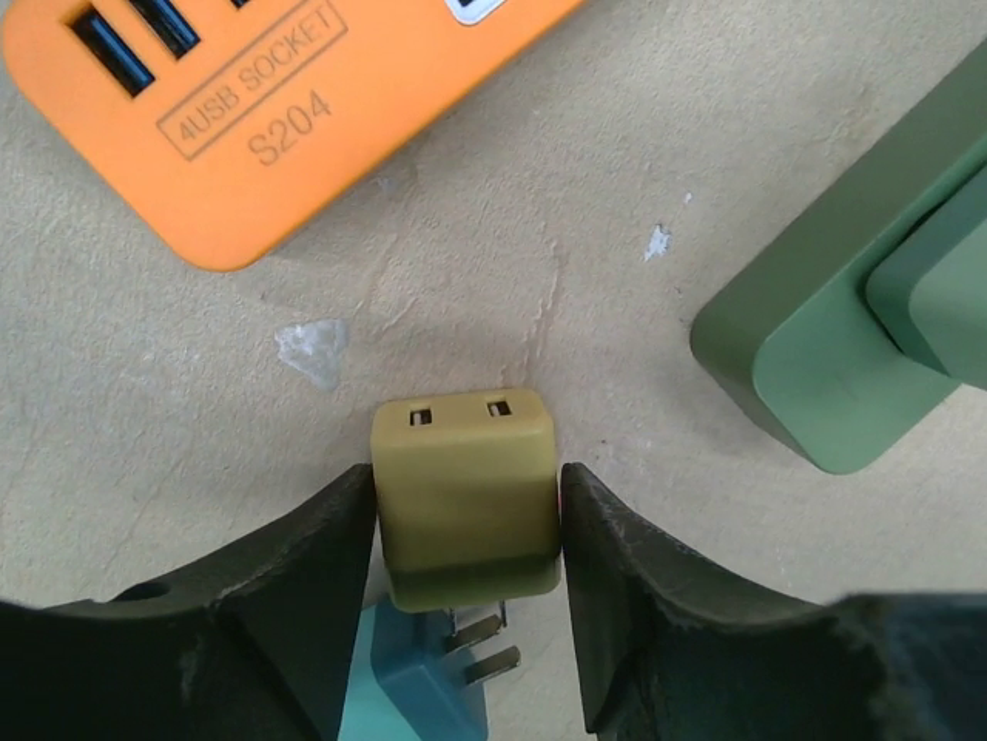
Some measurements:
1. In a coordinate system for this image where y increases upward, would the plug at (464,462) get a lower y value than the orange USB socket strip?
Yes
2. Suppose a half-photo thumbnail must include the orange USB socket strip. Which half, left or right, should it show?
Left
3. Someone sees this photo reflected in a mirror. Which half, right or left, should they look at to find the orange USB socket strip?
Right
